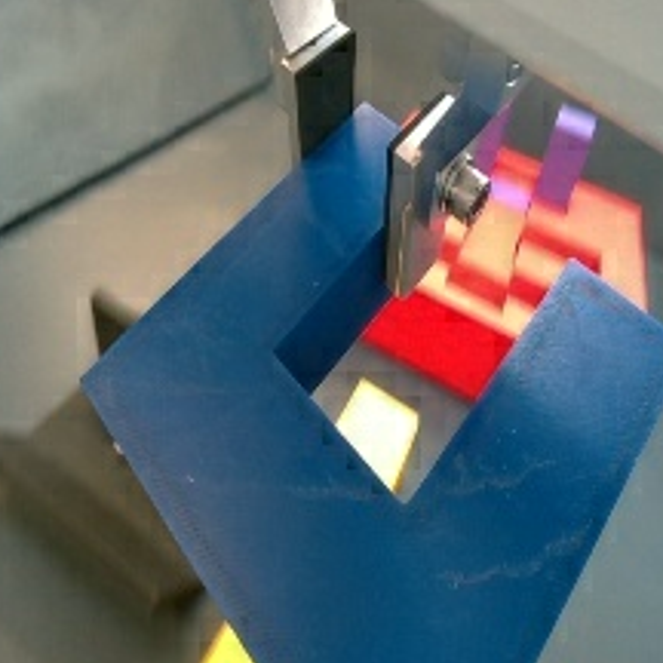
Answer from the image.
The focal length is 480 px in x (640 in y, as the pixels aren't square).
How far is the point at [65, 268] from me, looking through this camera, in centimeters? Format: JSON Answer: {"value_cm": 36}
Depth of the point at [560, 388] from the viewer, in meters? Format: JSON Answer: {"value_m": 0.11}
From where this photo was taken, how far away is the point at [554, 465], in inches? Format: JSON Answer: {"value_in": 4}
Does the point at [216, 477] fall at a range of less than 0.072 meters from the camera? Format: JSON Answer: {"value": false}
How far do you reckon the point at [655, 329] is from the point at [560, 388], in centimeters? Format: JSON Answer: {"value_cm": 3}
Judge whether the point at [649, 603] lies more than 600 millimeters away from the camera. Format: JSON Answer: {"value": false}
